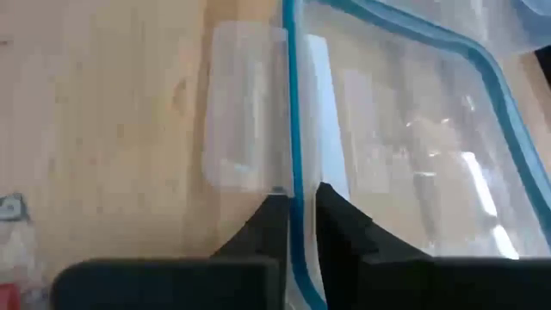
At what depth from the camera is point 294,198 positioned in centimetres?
10.7

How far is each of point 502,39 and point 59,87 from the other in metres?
0.272

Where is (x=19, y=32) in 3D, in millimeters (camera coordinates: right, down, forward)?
(-74, -35, 79)

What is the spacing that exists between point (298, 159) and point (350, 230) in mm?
48

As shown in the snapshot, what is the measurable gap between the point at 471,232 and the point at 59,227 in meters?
0.178

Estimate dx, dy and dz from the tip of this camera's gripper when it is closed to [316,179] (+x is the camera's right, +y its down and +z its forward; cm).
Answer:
(0.6, -0.9, 0.6)

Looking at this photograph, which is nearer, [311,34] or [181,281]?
[181,281]

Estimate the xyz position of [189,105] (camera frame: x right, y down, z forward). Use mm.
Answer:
(-30, -18, 98)

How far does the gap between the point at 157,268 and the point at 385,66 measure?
156 millimetres

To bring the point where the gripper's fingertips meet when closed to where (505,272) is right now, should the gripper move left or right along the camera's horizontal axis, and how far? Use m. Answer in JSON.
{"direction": "right", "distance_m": 0.018}

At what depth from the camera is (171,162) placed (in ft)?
0.294

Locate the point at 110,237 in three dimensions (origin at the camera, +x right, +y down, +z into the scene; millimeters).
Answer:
(-45, 22, 76)

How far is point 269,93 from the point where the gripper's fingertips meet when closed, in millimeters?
48

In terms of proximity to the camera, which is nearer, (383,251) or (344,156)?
(383,251)

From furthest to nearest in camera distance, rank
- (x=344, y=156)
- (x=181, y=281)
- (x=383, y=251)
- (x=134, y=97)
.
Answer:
(x=344, y=156) > (x=134, y=97) > (x=383, y=251) > (x=181, y=281)

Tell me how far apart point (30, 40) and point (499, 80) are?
9.73 inches

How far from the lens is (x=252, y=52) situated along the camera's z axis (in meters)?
0.119

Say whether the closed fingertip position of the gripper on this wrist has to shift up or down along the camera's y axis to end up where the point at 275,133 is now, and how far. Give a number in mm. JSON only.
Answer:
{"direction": "up", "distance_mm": 28}

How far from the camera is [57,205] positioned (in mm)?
72

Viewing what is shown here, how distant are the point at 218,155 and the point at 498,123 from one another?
189 millimetres

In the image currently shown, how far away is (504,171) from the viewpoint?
0.172m

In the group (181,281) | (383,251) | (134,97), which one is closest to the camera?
(181,281)

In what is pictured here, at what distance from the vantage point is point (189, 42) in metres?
0.104

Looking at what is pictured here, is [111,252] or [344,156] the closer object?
[111,252]

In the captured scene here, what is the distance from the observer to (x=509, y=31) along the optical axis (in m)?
0.208

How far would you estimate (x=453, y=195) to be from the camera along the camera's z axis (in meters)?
0.149

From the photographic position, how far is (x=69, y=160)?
3.00 inches
